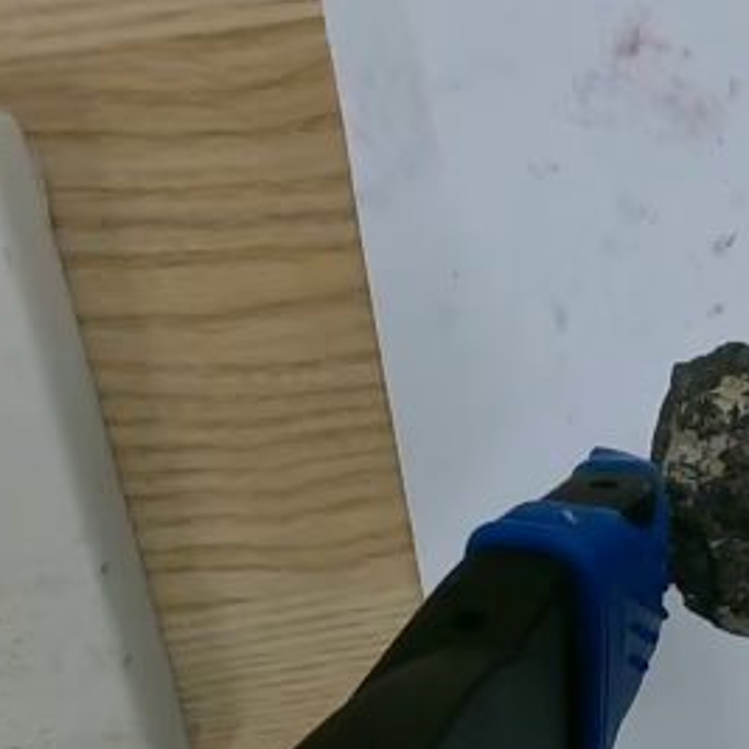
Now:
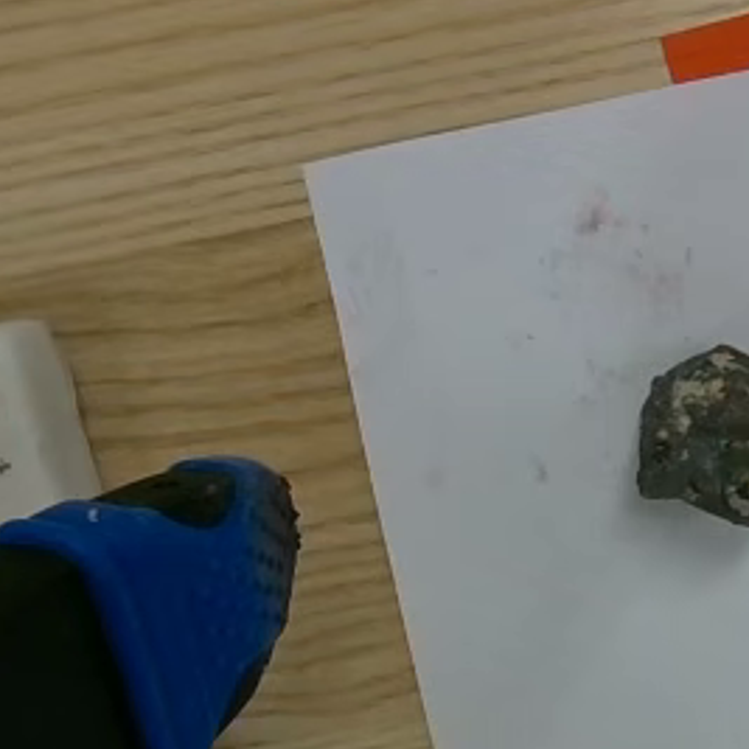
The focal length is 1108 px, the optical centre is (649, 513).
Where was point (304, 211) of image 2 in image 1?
[313, 11]
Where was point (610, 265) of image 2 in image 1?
[647, 93]
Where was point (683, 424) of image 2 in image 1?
moved
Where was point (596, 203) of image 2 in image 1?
[636, 24]
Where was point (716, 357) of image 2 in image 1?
moved
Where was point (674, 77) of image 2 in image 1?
out of view
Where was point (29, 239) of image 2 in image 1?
out of view
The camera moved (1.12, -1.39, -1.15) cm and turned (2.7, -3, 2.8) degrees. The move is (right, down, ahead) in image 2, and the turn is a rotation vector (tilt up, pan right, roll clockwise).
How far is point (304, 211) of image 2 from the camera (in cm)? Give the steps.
Match in image 1: (313, 11)
Lens distortion: small
With the camera's turn undone = (313, 11) rotated by (-2.7, 3, -2.8) degrees = (359, 94)
Shift in y = 94 - 211 = -117 px
Pixels from centre = 94 - 513 = -419 px
Depth = (focal length * move down - pixels from centre * move ahead) / shift = (1108 * (-1.39) - (-419) * (-1.15)) / (-117) = (-1540.12 - 481.85) / (-117) = -2021.97 / (-117) = 17.3 cm
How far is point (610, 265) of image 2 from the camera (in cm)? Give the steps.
Match in image 1: (647, 93)
Lens distortion: small
With the camera's turn undone = (647, 93) rotated by (-2.7, 3, -2.8) degrees = (686, 151)
Shift in y = 151 - 265 = -114 px
Pixels from centre = 151 - 513 = -362 px
Depth = (focal length * move down - pixels from centre * move ahead) / shift = (1108 * (-1.39) - (-362) * (-1.15)) / (-114) = (-1540.12 - 416.3) / (-114) = -1956.42 / (-114) = 17.2 cm
